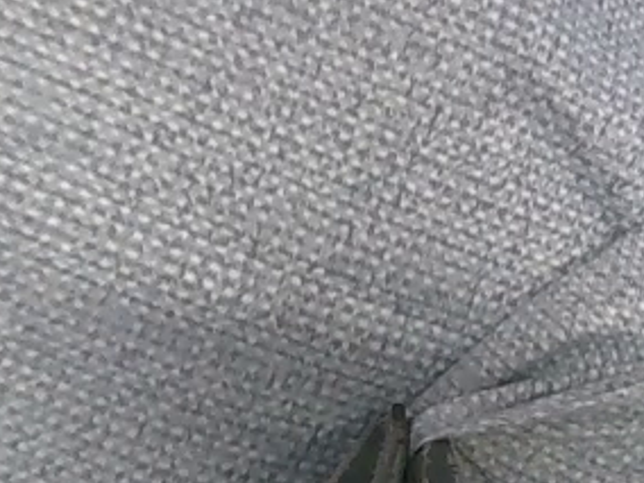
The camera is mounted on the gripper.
From the viewpoint of this photo, the spot at <522, 454> is 142 millimeters away.
The actual distance between the spot at <44, 252> and the spot at <291, 359> is close to 42 millimeters.
Judging by eye, the spot at <291, 359> is 149 millimeters from the camera.
In terms of distance to the camera, between the spot at <407, 463> and the spot at <243, 468> the larger belongs to the spot at <243, 468>.
The spot at <577, 239> is at a depth of 146 millimeters.
In this image, the depth of the spot at <377, 87> is roughly 147 millimeters.
